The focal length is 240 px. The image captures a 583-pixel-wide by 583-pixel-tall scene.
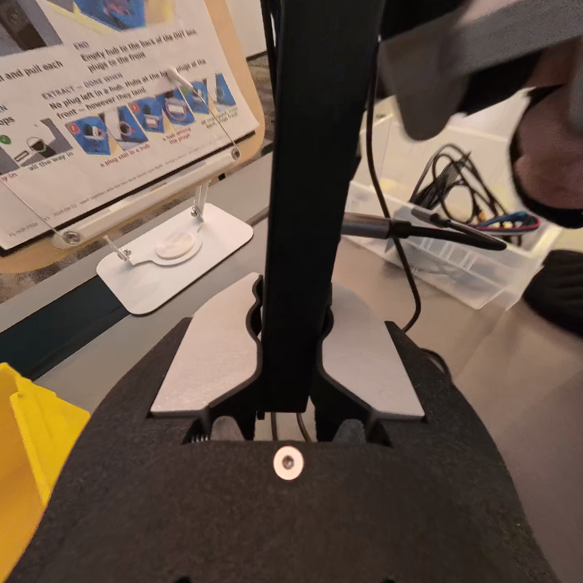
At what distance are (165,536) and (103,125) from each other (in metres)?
0.31

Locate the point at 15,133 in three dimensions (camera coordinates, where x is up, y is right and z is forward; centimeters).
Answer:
(12.5, -21.8, 19.4)

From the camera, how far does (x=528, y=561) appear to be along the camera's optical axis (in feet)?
0.14

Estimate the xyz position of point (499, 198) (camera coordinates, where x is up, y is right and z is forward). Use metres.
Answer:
(0.142, 0.317, 0.374)

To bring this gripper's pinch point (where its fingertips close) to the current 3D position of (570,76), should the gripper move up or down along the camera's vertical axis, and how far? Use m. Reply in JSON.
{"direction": "up", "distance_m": 0.075}

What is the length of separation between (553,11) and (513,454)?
0.29 m

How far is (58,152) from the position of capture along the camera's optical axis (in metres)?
0.21

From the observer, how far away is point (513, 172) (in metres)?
0.14

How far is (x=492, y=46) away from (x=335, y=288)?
0.09 metres

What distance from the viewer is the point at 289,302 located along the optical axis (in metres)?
0.08

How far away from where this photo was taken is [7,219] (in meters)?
0.20

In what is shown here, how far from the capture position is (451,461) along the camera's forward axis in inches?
2.12

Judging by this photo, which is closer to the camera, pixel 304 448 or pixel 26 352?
pixel 304 448

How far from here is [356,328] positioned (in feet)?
0.29

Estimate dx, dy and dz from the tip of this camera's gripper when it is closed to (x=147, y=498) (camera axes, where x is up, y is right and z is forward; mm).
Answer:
(-46, -25, -100)

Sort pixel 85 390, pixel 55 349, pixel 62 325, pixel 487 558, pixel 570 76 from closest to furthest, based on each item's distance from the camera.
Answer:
1. pixel 487 558
2. pixel 570 76
3. pixel 85 390
4. pixel 55 349
5. pixel 62 325

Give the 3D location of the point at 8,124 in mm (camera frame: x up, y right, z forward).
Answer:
(130, -220, 190)

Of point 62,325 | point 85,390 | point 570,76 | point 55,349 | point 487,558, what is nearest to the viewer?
point 487,558

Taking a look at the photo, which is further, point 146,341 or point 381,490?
point 146,341

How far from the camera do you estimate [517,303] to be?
299 mm

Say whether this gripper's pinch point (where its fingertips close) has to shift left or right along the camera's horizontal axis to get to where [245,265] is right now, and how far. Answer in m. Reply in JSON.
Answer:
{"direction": "left", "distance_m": 0.070}

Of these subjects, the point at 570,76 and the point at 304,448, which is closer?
the point at 304,448

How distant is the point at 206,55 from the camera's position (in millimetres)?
262

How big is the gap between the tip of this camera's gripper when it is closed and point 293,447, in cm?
10.1

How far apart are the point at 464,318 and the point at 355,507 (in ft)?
1.04

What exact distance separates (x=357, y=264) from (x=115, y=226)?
298 millimetres

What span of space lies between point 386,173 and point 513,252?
324 mm
